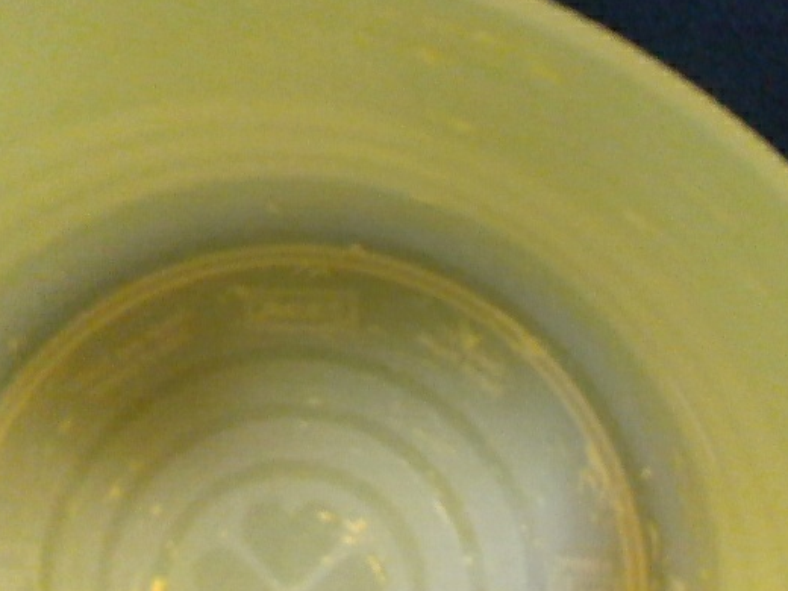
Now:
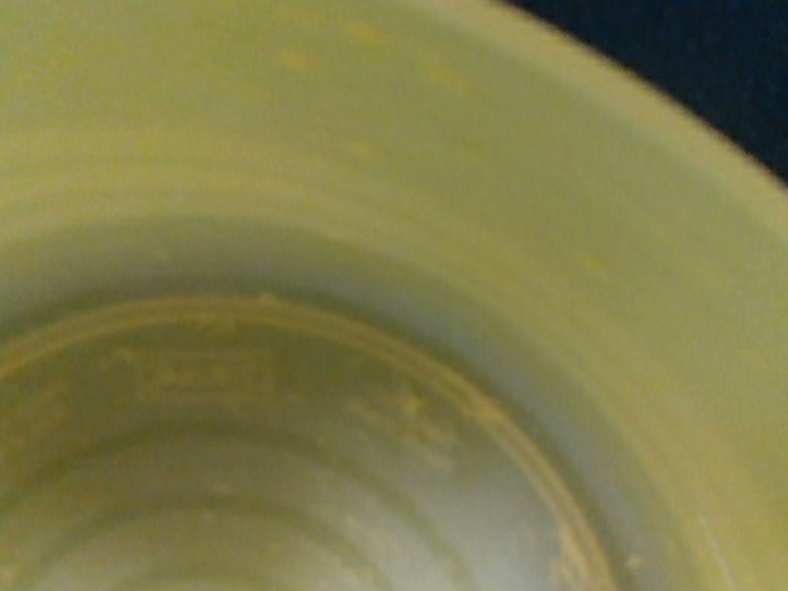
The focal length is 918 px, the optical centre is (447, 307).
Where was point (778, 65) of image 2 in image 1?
[780, 73]
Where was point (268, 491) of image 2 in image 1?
[351, 406]
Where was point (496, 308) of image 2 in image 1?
[548, 259]
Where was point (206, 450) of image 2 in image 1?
[301, 371]
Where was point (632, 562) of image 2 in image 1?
[645, 473]
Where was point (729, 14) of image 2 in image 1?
[742, 29]
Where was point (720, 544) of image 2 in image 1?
[719, 448]
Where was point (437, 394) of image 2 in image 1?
[491, 332]
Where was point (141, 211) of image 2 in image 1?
[266, 171]
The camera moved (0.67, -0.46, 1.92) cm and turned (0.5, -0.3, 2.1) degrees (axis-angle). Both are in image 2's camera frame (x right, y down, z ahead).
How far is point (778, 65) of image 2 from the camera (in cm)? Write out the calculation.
Match in image 1: (780, 73)
Lens distortion: small
With the camera's turn undone = (780, 73) rotated by (-0.5, 0.3, -2.1) degrees = (776, 69)
Disparity in y = 69 - 65 = 4 px, too small to triangulate
Depth ~ 8.7 cm
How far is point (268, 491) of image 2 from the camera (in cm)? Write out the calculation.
Match in image 1: (351, 406)
Lens distortion: small
With the camera's turn undone = (351, 406) rotated by (-0.5, 0.3, -2.1) degrees = (360, 417)
Disparity in x = 360 - 268 = 92 px
Pixels from centre = 360 - 447 = -87 px
Depth = (focal length * move right - pixels from centre * move ahead) / disparity = (918 * 0.67 - (-87) * 1.92) / 92 = (615.06 - (-167.04)) / 92 = 782.1 / 92 = 8.5 cm
